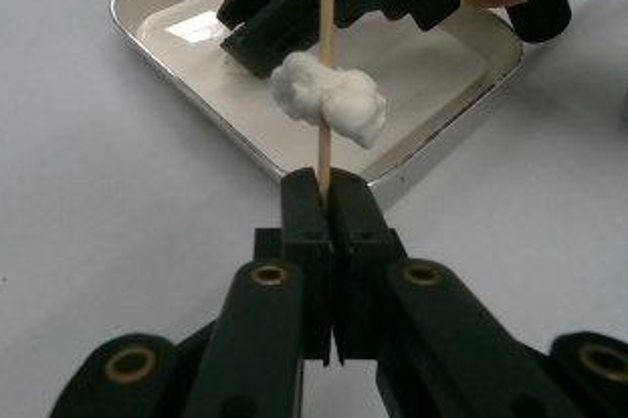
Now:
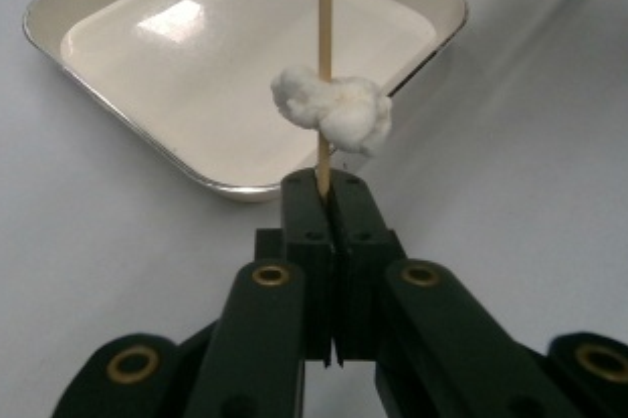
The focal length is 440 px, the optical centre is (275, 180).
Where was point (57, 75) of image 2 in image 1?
[135, 57]
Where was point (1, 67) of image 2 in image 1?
[83, 43]
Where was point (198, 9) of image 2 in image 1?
hidden
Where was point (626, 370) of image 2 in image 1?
on the gripper
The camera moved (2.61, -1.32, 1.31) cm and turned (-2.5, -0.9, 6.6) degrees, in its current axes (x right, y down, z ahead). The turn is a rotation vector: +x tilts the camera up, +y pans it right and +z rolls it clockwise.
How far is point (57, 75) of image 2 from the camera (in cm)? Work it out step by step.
In image 1: (135, 57)
Lens distortion: small
Corrected for the turn = (135, 57) rotated by (2.5, 0.9, -6.6) degrees = (126, 54)
Parallax in x = 126 − 57 = 69 px
Pixels from centre = 126 − 275 = -149 px
Depth = (focal length × move right − pixels from centre × move ahead) / parallax = (440 × 2.61 − (-149) × 1.31) / 69 = (1148.4 − (-195.19)) / 69 = 1343.59 / 69 = 19.5 cm
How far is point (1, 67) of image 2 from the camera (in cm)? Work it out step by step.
In image 1: (83, 43)
Lens distortion: small
Corrected for the turn = (83, 43) rotated by (2.5, 0.9, -6.6) degrees = (73, 46)
Parallax in x = 73 − 1 = 72 px
Pixels from centre = 73 − 275 = -202 px
Depth = (focal length × move right − pixels from centre × move ahead) / parallax = (440 × 2.61 − (-202) × 1.31) / 72 = (1148.4 − (-264.62)) / 72 = 1413.02 / 72 = 19.6 cm
